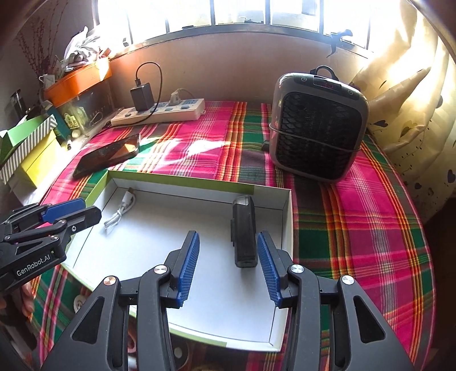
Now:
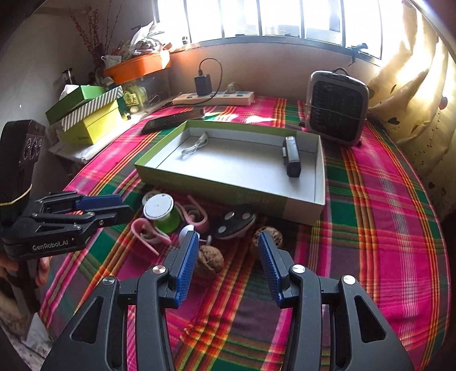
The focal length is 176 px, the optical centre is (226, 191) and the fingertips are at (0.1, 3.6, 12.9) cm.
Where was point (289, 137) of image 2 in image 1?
[243, 200]
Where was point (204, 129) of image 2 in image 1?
[130, 182]
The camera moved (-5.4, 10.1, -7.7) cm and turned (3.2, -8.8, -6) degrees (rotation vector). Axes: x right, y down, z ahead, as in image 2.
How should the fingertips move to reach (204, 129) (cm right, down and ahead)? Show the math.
Same point in image 1: (130, 182)
Lens distortion: large, but it mostly cancels out here
Corrected for the turn = (130, 182) rotated by (-3.2, 8.8, 6) degrees = (164, 184)
Shift in y = 184 - 129 = 55 px
Pixels from centre = 184 - 191 = -7 px
Depth = (focal length * move down - pixels from centre * move ahead) / shift = (176 * 10.1 - (-7) * (-7.7)) / 55 = (1777.6 - 53.9) / 55 = 1723.7 / 55 = 31.3 cm
Right of the camera ≈ -4.1 cm
Down from the camera ≈ -11.4 cm
From the fingertips = (right, down, depth) - fingertips = (-4.1, -11.4, 31.3) - (0.1, 3.6, 12.9) = (-4.2, -15.0, 18.4) cm
Would the fingertips close on that exact spot? no
